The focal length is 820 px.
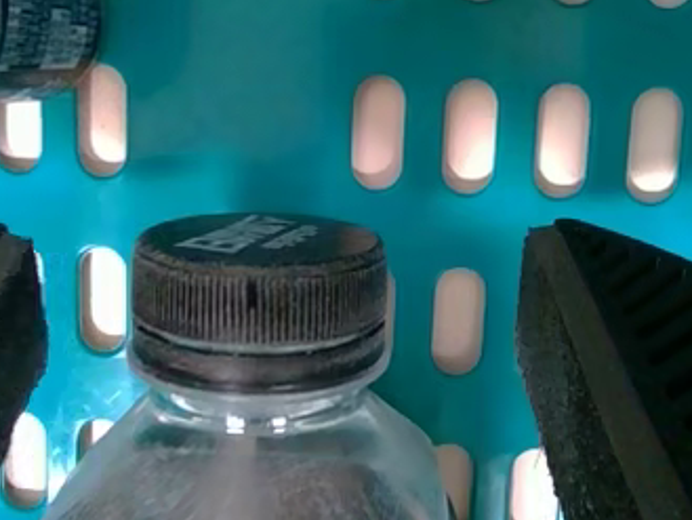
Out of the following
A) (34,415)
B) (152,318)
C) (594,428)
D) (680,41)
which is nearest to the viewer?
(594,428)

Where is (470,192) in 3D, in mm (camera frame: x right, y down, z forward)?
(25, -14, 165)

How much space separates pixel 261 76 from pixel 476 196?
1.94 inches

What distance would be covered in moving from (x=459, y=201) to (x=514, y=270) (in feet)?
0.060

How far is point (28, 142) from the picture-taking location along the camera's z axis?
0.167 meters

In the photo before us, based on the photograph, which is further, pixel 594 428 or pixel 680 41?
pixel 680 41

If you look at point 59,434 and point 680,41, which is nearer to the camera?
point 680,41

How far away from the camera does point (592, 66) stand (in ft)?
0.518

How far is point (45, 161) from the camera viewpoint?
168 millimetres

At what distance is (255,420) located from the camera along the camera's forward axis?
0.393ft

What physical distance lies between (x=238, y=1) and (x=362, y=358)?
78mm

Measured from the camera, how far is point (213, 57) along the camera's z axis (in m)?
0.161

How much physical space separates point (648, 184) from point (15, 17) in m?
0.119

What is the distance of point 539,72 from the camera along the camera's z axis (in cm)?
15.9

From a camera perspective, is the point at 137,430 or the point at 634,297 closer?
the point at 634,297

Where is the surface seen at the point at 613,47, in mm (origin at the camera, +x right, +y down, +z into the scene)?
(52, -41, 157)

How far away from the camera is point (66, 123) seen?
6.52 inches

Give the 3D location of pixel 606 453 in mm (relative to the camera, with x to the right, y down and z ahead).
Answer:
(26, 19, 83)

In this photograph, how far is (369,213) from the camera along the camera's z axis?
0.551 feet

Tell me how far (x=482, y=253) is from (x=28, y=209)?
95 mm

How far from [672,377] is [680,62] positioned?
9.0cm

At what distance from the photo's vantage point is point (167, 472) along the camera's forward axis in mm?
120

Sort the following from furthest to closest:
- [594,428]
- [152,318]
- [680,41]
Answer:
1. [680,41]
2. [152,318]
3. [594,428]
